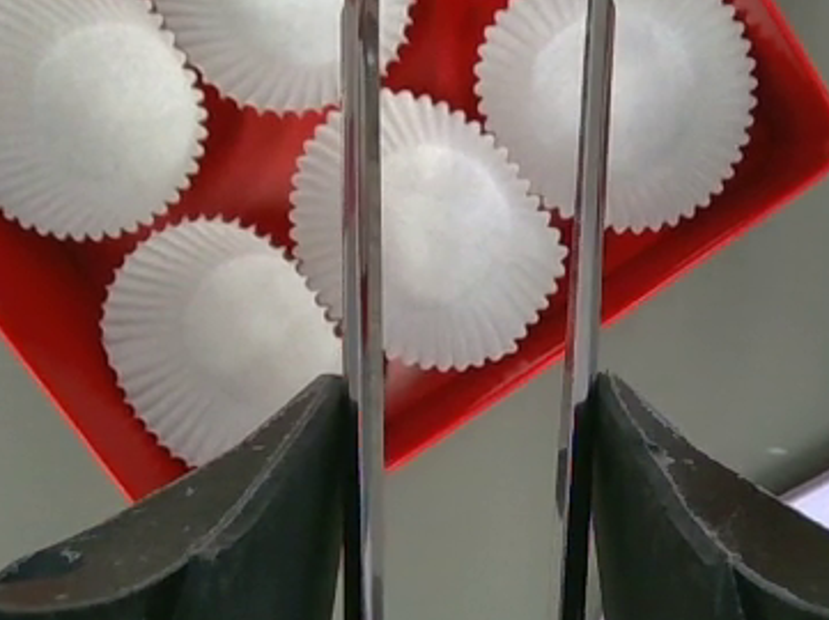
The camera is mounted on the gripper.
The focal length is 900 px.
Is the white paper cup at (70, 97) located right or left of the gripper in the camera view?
left
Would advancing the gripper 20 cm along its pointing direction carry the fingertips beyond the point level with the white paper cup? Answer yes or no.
yes
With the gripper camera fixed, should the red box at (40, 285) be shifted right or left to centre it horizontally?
right
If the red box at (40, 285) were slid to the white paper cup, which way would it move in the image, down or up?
up
